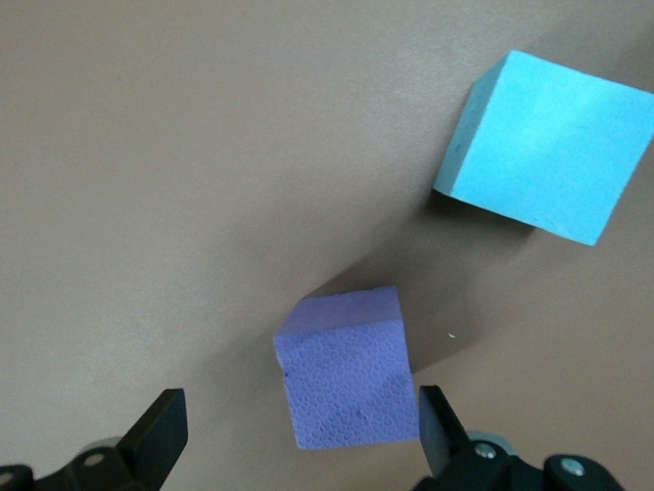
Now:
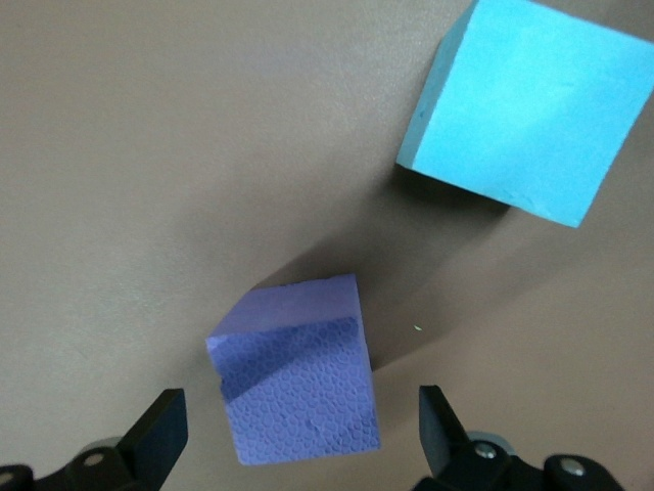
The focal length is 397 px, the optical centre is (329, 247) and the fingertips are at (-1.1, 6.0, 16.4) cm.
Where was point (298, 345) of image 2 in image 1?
[351, 344]
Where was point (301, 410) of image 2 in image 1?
[353, 401]
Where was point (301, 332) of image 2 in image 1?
[354, 333]
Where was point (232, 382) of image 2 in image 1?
[293, 375]
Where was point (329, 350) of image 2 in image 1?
[378, 348]
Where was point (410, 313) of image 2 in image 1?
[445, 322]
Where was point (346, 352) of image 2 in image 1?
[393, 350]
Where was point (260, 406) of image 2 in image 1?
[317, 397]
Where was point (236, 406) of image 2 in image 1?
[297, 396]
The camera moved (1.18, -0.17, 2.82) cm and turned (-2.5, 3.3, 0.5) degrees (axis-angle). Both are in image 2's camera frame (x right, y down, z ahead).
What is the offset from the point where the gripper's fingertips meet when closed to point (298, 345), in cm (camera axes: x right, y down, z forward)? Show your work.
Match in image 1: (351, 344)
Lens distortion: small
Corrected for the turn = (351, 344) rotated by (2.5, -3.3, -0.5) degrees = (329, 326)
Disparity in x = 329 - 298 = 31 px
Pixels from centre = 329 - 329 = 0 px
Depth = (focal length · move right - pixels from centre · move ahead) / disparity = (397 · 1.18 - 0 · 2.82) / 31 = (468.46 - 0) / 31 = 468.46 / 31 = 15.1 cm
Right of the camera = (x - centre x) · depth / focal length = (298 - 329) · 15.1 / 397 = -1.2 cm
Down from the camera = (y - centre y) · depth / focal length = (345 - 247) · 15.1 / 397 = 3.7 cm
Offset = (right, down, depth) - fingertips = (-1.2, 3.7, 15.1) - (-1.1, 6.0, 16.4) = (-0.1, -2.3, -1.3) cm
Is that point where the fingertips would close? no
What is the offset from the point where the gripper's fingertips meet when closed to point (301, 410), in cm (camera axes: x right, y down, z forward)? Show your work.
Match in image 1: (353, 401)
Lens distortion: small
Corrected for the turn = (353, 401) rotated by (2.5, -3.3, -0.5) degrees = (331, 381)
Disparity in x = 331 - 301 = 30 px
Pixels from centre = 331 - 329 = 2 px
Depth = (focal length · move right - pixels from centre · move ahead) / disparity = (397 · 1.18 - 2 · 2.82) / 30 = (468.46 - 5.64) / 30 = 462.82 / 30 = 15.4 cm
Right of the camera = (x - centre x) · depth / focal length = (301 - 329) · 15.4 / 397 = -1.1 cm
Down from the camera = (y - centre y) · depth / focal length = (410 - 247) · 15.4 / 397 = 6.3 cm
Offset = (right, down, depth) - fingertips = (-1.1, 6.3, 15.4) - (-1.1, 6.0, 16.4) = (0.0, 0.3, -1.0) cm
Is that point where the fingertips would close? yes
